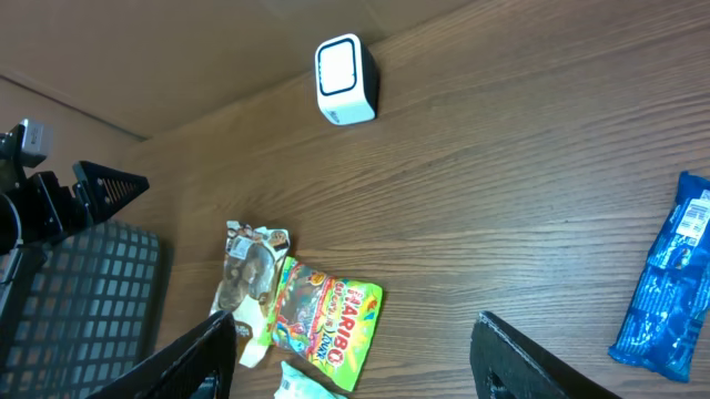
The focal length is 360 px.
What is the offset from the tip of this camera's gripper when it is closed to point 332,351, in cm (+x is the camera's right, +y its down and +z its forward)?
(-2.7, 18.1, 40.9)

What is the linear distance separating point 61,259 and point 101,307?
11.0 cm

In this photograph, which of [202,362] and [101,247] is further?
[101,247]

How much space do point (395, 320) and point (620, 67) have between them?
1.395 ft

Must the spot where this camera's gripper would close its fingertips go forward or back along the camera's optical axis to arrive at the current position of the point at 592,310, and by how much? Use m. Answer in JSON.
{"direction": "forward", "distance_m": 0.281}

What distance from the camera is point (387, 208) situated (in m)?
0.545

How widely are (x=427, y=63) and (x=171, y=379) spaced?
0.602m

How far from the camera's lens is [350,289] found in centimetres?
51.2

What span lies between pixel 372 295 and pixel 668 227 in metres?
0.335

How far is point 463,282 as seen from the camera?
0.455m

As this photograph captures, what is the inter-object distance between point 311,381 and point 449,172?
0.353 metres

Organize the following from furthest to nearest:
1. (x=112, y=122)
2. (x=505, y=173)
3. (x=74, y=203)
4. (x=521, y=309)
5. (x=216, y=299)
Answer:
(x=112, y=122) → (x=216, y=299) → (x=505, y=173) → (x=521, y=309) → (x=74, y=203)

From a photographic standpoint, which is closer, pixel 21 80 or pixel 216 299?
pixel 216 299

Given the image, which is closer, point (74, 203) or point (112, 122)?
point (74, 203)

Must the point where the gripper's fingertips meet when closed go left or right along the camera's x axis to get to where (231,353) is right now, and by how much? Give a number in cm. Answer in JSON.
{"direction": "left", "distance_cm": 3.1}

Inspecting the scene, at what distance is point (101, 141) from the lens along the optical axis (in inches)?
41.37

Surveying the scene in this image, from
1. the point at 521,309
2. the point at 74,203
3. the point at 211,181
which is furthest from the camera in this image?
the point at 211,181

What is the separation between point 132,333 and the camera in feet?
2.258

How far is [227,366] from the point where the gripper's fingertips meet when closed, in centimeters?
3.3

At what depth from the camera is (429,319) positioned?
46.3 cm

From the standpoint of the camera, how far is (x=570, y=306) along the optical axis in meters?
0.388

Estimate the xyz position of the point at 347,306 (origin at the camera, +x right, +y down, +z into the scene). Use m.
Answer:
(-0.005, 0.153, 0.508)

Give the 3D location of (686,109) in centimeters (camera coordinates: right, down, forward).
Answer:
(36.3, -9.6, 38.7)

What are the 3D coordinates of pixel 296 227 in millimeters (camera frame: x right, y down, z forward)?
(-96, 52, 629)

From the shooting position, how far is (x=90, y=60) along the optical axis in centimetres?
77.6

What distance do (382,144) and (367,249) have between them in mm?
173

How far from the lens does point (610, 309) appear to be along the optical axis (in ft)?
1.210
